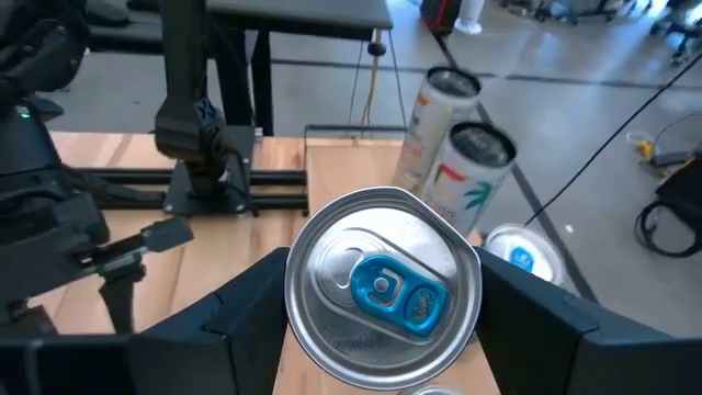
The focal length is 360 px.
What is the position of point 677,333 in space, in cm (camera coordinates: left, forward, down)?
(-133.8, 142.7, 53.8)

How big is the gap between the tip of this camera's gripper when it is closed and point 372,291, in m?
0.024

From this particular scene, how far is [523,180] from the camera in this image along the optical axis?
1.945 meters

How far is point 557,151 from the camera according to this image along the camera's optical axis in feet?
7.099

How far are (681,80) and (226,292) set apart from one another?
4240 millimetres

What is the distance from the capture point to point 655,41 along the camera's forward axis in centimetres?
362.4

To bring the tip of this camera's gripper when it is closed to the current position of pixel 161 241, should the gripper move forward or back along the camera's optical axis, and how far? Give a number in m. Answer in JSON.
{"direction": "forward", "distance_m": 0.155}

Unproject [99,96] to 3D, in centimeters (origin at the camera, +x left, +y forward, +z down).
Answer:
(138.4, 197.2, -58.1)

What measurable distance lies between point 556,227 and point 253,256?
65.93 inches

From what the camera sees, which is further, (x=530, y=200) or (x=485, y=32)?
(x=485, y=32)

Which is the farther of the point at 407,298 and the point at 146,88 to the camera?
the point at 146,88

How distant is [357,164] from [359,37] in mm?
503

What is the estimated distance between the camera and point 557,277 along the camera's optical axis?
0.233 meters

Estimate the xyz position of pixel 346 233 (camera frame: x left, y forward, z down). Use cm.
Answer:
(0.0, 9.1, 0.8)

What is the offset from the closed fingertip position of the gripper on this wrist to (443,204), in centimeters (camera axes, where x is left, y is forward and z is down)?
(-7.2, 19.4, -1.4)

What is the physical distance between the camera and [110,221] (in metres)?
0.541

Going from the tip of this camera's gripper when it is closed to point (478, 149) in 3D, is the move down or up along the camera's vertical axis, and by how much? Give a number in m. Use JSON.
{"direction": "up", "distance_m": 0.057}

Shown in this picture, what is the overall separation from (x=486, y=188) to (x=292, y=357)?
318 mm

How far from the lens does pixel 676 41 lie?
370.6 centimetres

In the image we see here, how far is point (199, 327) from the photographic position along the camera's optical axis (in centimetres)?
6.0

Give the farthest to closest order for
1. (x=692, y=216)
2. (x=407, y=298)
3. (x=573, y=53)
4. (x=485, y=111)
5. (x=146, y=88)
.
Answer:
(x=573, y=53), (x=485, y=111), (x=146, y=88), (x=692, y=216), (x=407, y=298)

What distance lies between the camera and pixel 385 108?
2256 millimetres

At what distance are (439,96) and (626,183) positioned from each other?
229.2 centimetres

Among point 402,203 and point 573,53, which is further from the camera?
point 573,53

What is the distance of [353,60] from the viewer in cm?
260.3

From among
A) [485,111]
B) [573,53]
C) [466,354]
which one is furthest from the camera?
[573,53]
